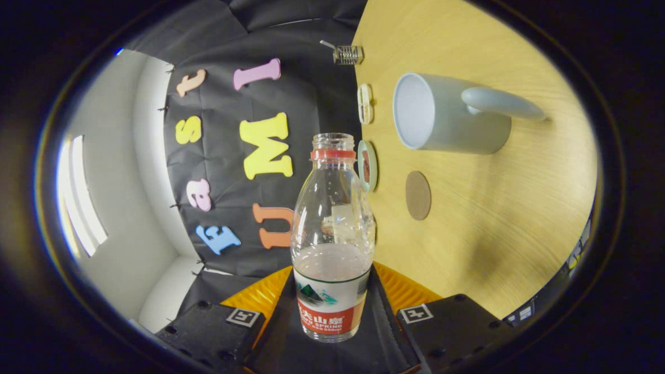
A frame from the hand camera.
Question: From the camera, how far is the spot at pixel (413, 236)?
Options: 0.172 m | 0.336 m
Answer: 0.336 m

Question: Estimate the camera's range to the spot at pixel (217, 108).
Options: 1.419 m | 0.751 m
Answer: 0.751 m

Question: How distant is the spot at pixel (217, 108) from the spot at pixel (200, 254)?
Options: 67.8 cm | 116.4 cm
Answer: 116.4 cm

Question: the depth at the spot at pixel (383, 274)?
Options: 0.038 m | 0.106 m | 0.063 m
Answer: 0.106 m

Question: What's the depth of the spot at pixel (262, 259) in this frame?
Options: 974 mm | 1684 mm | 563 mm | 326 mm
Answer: 974 mm

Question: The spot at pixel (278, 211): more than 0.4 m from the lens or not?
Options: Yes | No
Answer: Yes

